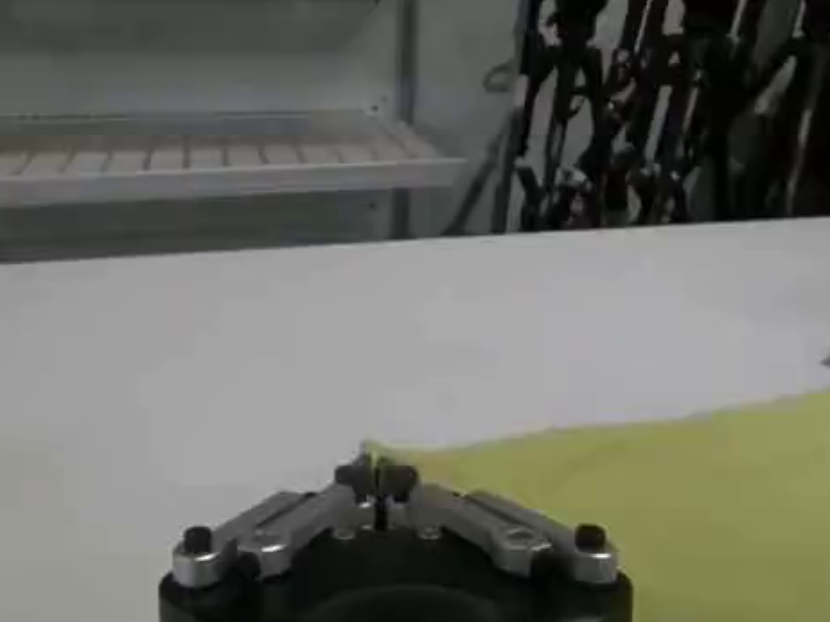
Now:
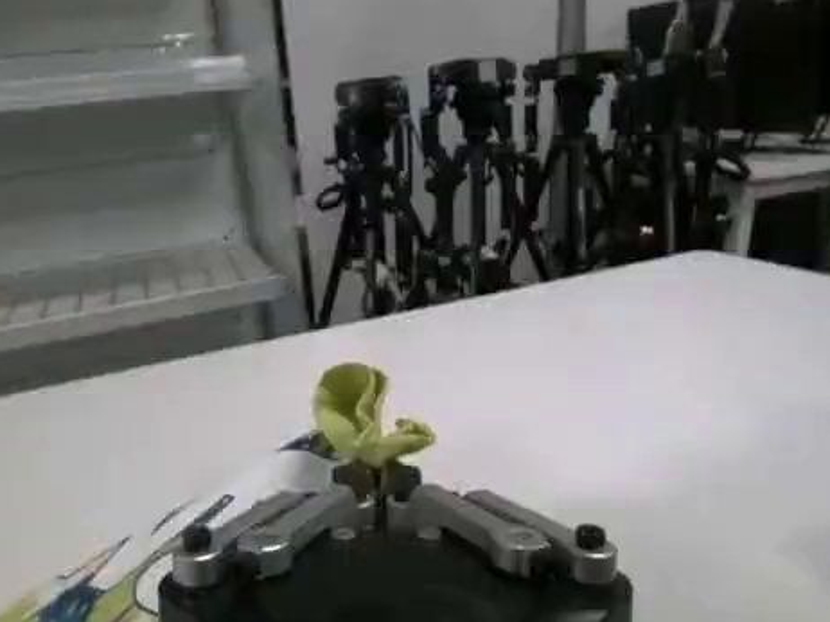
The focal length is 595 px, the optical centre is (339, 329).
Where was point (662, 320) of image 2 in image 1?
out of view
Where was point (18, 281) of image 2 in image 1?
[146, 124]
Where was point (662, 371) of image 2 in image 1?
out of view
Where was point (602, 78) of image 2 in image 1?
out of view
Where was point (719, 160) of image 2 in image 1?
out of view
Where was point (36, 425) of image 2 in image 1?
[287, 299]
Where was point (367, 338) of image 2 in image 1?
[679, 252]
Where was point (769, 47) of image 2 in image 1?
out of view
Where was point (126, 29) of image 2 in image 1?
out of view
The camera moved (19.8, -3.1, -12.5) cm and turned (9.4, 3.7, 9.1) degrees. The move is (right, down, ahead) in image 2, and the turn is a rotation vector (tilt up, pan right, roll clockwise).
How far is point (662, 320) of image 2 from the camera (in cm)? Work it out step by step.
Match in image 1: out of view, so can't triangulate
Estimated depth ≈ 58.2 cm
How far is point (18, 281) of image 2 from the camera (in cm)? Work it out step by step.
Match in image 1: (146, 124)
Lens distortion: small
Without the rotation = (146, 124) rotated by (-9.4, -3.7, -9.1) degrees = (89, 259)
Parallax in x = 89 − 18 = 71 px
Pixels from centre = 89 − 339 = -250 px
Depth = (focal length × move right − pixels from centre × move ahead) / parallax = (595 × 19.8 − (-250) × (-12.5)) / 71 = (11781 − 3125) / 71 = 8656 / 71 = 121.9 cm
